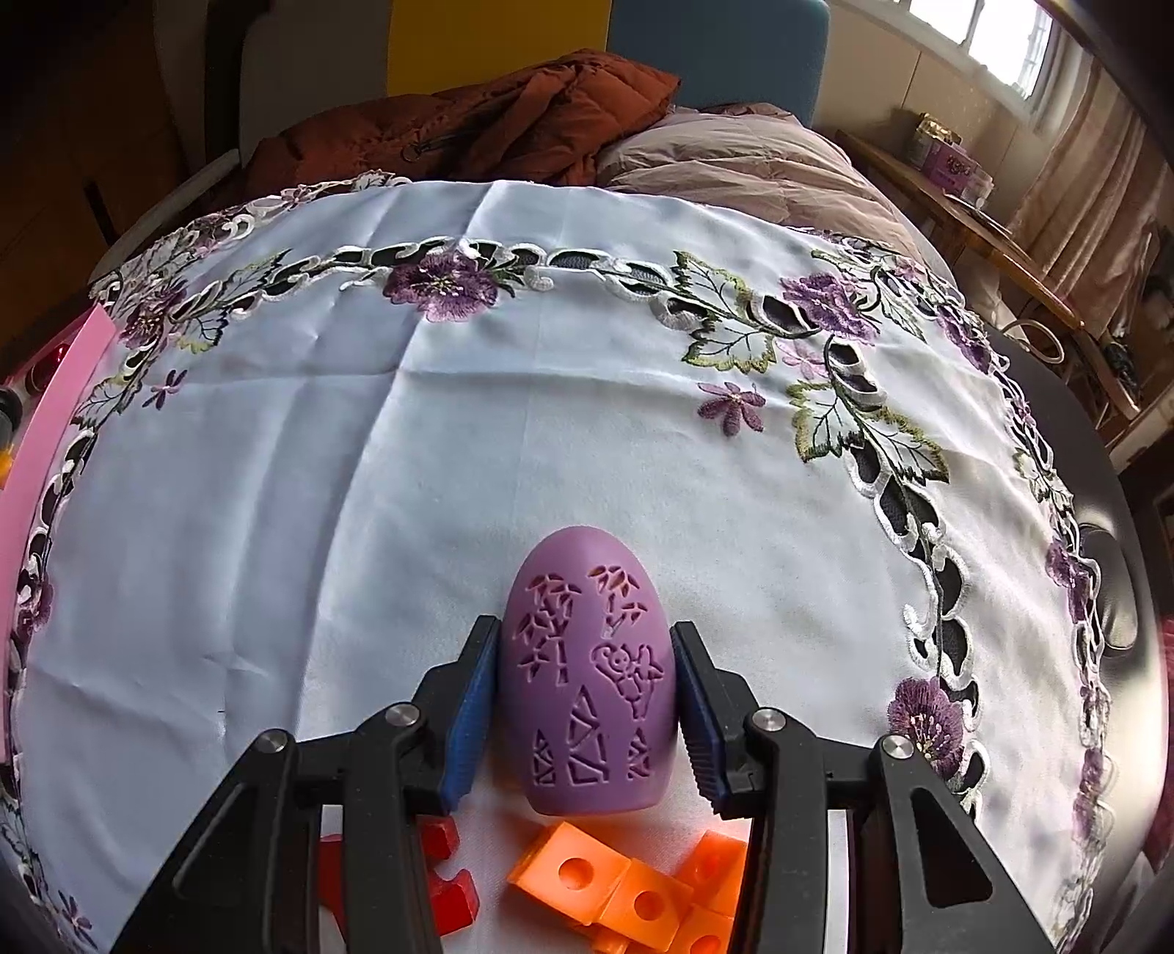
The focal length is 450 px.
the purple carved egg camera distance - 4 inches
